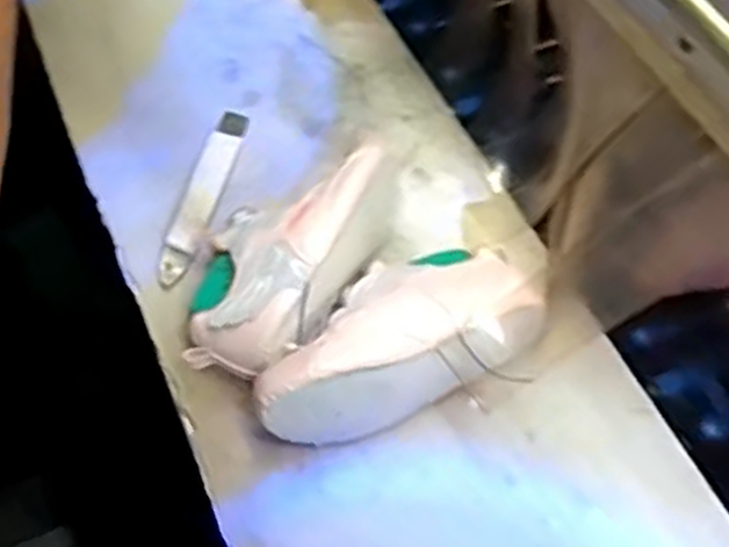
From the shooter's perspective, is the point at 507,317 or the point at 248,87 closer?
the point at 507,317

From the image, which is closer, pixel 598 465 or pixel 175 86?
pixel 598 465

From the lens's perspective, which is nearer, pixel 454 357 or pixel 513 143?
pixel 454 357

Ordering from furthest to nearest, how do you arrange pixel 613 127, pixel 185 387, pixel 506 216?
pixel 506 216
pixel 185 387
pixel 613 127

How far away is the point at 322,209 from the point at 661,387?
282mm

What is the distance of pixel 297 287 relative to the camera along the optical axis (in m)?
0.571

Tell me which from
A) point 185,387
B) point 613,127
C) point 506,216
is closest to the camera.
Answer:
point 613,127

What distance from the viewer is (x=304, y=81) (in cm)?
75.2

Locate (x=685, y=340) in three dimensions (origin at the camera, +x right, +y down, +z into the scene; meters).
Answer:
(0.230, 0.047, 0.709)

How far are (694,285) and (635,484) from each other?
165 mm

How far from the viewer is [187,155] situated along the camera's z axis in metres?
0.691

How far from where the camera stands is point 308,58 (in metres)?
0.766

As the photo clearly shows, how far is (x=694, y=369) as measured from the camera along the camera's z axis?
2.296ft

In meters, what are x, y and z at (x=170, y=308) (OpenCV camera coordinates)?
(-0.143, 0.026, 0.634)

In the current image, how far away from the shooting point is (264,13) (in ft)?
2.570

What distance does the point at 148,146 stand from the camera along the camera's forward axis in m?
0.688

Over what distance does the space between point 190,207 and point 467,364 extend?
0.761 ft

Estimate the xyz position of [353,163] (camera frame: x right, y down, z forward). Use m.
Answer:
(-0.009, -0.077, 0.614)

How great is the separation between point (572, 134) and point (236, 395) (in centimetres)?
28.2

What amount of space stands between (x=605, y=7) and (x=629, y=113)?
6.6 cm

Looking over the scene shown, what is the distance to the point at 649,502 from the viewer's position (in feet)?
1.960

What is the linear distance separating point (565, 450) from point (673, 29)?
27.4 cm

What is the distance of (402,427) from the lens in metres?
0.604
